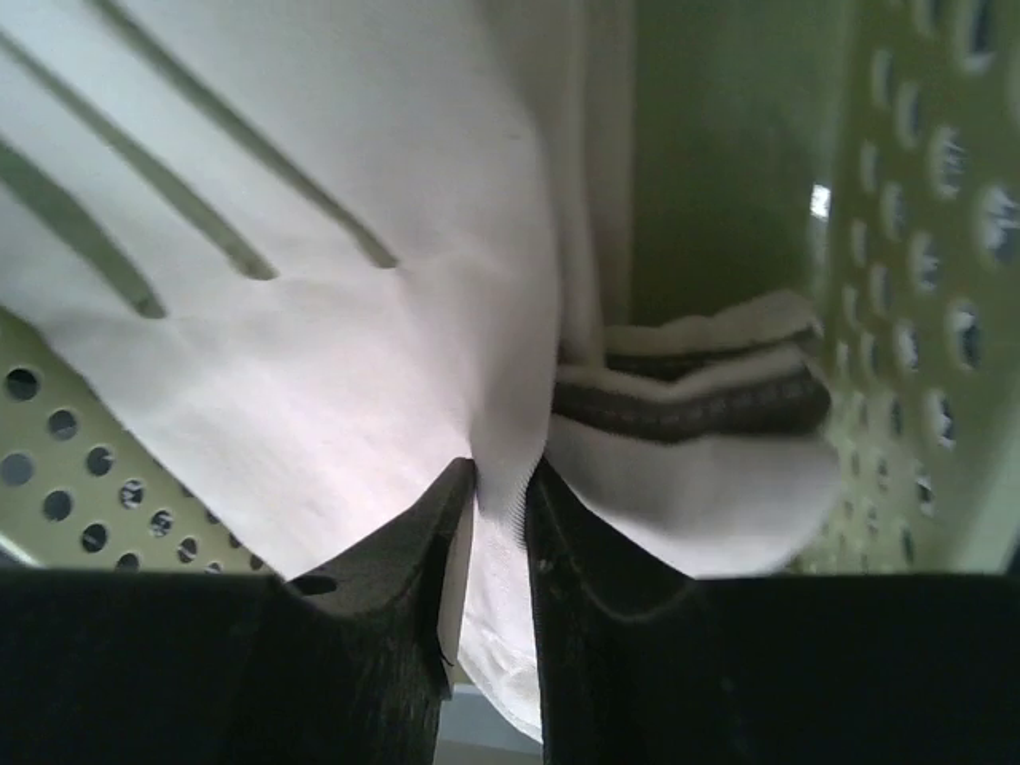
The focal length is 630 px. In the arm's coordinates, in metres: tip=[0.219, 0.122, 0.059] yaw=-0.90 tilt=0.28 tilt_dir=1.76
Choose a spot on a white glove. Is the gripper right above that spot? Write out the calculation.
White glove: pixel (319, 319)
Going straight down, the gripper lands at: (500, 471)
Error right in the picture ≈ -0.042 m
Error up in the picture ≈ 0.034 m
Picture right, in the arm's axes = (cos(yaw), sin(yaw)) = (cos(-0.90), sin(-0.90)) = (0.622, -0.783)
Picture up, in the arm's axes = (-sin(yaw), cos(yaw)) = (0.783, 0.622)
Move = error right · picture right + error up · picture up = -0.042 · (0.622, -0.783) + 0.034 · (0.783, 0.622) = (0.000, 0.054) m
New position = tip + move = (0.219, 0.122) + (0.000, 0.054) = (0.219, 0.176) m
Distance to move = √(0.000² + 0.054²) = 0.054 m
Lined up (within 0.02 m)? 0.054 ≥ 0.02, so no
